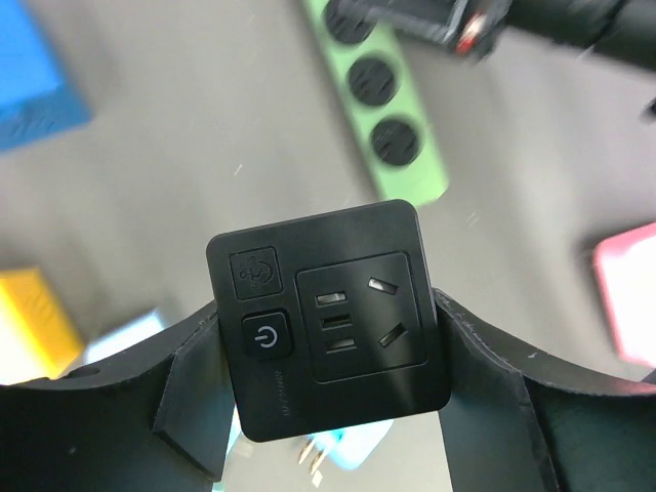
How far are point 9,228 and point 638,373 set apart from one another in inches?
22.39

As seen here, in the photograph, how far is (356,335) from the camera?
0.106 meters

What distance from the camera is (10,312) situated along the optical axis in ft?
0.637

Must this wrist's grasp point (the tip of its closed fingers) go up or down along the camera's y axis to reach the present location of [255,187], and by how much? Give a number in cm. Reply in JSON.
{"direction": "up", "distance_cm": 6.2}

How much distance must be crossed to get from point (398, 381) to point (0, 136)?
0.255 metres

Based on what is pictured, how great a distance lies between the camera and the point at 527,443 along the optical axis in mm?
67

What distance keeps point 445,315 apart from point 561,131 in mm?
349

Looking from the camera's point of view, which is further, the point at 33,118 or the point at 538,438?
the point at 33,118

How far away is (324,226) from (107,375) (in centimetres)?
6.0

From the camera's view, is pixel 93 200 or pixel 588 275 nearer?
pixel 93 200

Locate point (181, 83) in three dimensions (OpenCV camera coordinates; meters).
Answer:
(-0.104, -0.112, 0.273)

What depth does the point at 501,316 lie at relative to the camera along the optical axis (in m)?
0.359

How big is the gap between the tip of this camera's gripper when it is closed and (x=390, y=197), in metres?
0.161

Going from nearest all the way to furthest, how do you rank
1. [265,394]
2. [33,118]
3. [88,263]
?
[265,394]
[33,118]
[88,263]

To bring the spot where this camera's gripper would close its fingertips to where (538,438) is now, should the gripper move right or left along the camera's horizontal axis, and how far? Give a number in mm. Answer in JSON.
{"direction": "right", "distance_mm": 32}

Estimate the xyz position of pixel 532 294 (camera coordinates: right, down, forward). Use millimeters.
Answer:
(185, 45, 370)

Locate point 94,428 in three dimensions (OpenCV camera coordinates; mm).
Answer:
(-34, 26, 56)

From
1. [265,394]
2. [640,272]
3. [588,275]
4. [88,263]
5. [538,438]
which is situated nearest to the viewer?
[538,438]

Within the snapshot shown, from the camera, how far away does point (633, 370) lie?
16.42 inches

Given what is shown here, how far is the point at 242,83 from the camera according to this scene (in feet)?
0.939

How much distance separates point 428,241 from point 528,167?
0.415ft

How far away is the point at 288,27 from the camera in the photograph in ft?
0.973

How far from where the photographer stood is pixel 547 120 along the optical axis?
37.6 cm

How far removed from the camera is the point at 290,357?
0.105 meters

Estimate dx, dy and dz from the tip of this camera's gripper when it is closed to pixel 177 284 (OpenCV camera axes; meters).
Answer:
(-0.107, 0.007, 0.123)

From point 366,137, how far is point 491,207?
0.461ft
